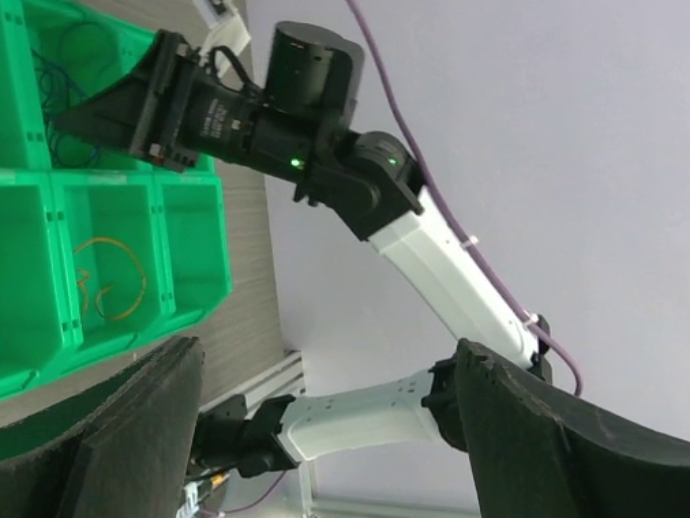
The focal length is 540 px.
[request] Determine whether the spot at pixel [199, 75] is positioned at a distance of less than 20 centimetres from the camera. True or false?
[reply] false
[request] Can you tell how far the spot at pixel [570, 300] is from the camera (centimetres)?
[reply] 82.0 centimetres
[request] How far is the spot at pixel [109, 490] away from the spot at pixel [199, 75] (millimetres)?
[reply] 388 millimetres
